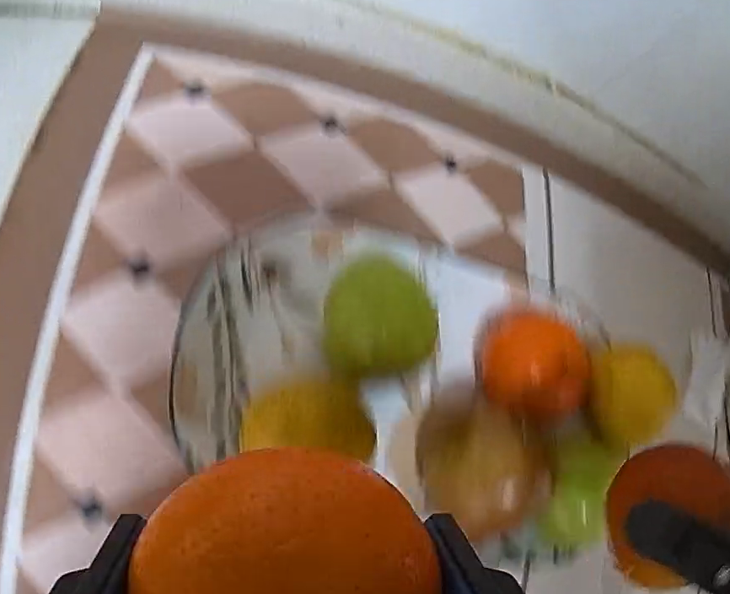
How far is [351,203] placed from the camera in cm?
29.5

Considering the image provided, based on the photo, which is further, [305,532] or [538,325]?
[538,325]

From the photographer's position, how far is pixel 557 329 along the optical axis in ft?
0.848

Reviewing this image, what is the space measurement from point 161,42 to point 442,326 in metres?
0.246

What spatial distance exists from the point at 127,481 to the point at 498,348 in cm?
19.3

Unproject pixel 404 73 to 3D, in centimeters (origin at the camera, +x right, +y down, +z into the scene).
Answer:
(3.2, -15.7, 34.0)

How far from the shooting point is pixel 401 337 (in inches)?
8.75

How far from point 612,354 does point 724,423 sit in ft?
0.810

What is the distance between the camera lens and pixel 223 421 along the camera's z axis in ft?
0.731

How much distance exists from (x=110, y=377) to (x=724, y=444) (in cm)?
49.6

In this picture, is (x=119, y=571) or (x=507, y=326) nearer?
(x=119, y=571)

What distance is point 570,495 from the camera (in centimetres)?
23.5

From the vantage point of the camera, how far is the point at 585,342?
301mm

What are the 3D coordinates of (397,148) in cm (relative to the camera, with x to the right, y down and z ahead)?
(2.2, -9.4, 32.0)

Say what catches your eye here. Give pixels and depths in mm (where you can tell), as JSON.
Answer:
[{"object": "glass bowl", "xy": [195, 353]}, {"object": "checkered cloth", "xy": [145, 209], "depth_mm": 250}]

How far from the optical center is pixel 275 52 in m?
0.310

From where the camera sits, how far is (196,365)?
0.716ft

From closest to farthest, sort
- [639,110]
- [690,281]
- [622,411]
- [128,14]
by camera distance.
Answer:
[622,411]
[128,14]
[639,110]
[690,281]
